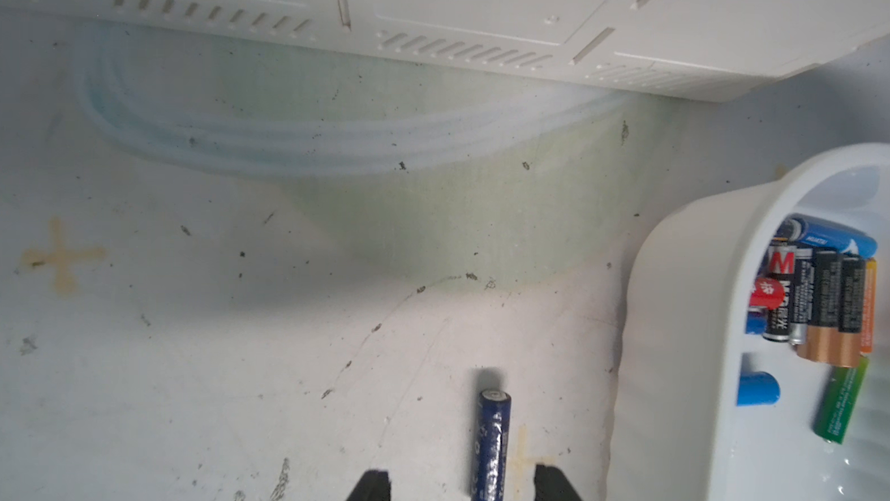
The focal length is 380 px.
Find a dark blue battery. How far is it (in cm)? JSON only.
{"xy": [493, 402], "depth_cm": 15.1}
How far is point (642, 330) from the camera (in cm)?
14.8
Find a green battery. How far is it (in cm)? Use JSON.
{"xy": [841, 395], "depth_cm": 18.6}
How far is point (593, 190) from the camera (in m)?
0.16
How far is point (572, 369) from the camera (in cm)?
16.7
